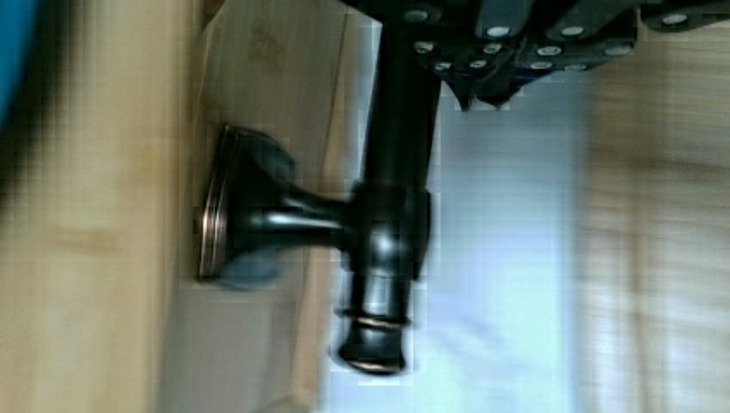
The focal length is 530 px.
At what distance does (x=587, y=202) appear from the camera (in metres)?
0.199

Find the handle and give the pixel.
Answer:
(388, 224)

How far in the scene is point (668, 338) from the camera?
187 mm

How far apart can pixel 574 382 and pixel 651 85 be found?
11.5 cm

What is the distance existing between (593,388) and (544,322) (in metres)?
0.028

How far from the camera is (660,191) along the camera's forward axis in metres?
0.192

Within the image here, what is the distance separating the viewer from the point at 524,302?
0.209 metres

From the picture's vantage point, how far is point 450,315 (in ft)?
0.723

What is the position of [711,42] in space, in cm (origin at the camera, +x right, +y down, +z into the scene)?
(12.2, -5.7, 19.1)

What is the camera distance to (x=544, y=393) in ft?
0.680

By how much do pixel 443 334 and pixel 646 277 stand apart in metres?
0.080

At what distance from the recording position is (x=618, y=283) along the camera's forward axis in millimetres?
193

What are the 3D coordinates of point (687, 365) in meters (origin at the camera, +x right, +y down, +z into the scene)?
(0.109, 0.057, 0.184)

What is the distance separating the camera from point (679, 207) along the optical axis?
19.0cm

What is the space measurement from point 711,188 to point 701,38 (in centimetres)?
5.4
